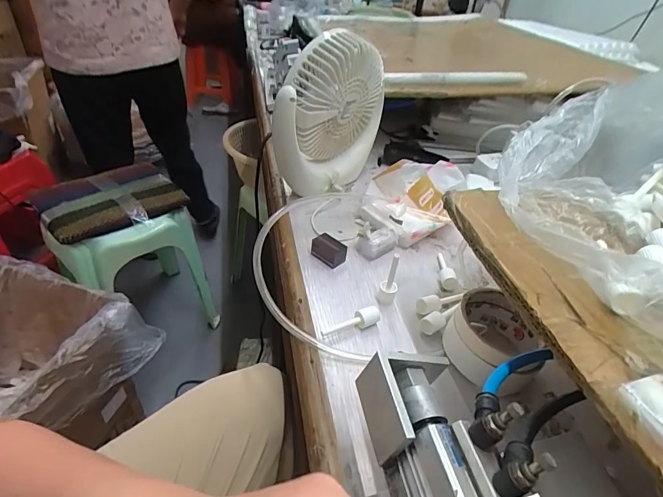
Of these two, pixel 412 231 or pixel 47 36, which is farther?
pixel 47 36

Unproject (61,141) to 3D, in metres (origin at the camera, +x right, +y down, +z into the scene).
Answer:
(-1.301, -0.516, 1.897)

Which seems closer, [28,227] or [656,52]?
[656,52]

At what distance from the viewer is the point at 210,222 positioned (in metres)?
1.60

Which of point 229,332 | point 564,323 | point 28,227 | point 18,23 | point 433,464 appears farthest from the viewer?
point 18,23

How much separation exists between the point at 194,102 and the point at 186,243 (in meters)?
1.96

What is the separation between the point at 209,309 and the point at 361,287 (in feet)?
2.88

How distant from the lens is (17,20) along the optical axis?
211.2 cm

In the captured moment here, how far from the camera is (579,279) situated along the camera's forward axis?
0.897 feet

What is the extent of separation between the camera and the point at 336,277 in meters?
0.47

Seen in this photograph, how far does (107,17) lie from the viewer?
39.81 inches

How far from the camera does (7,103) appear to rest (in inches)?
58.86

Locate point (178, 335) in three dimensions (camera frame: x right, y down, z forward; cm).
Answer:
(-50.8, 28.9, 130.4)

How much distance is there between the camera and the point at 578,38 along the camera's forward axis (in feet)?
3.38

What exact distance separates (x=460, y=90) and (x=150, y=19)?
2.953 feet

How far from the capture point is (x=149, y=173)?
108.5cm

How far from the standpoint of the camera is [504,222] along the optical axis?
327mm

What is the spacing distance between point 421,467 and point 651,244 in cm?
22.8

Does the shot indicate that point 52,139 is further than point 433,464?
Yes

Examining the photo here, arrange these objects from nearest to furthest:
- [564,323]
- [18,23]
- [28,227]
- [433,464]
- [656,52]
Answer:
[433,464], [564,323], [656,52], [28,227], [18,23]

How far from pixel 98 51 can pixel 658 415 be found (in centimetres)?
129.6

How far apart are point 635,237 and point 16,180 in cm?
137.0

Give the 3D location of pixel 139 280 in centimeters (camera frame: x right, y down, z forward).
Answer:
(-70.1, 11.6, 143.6)
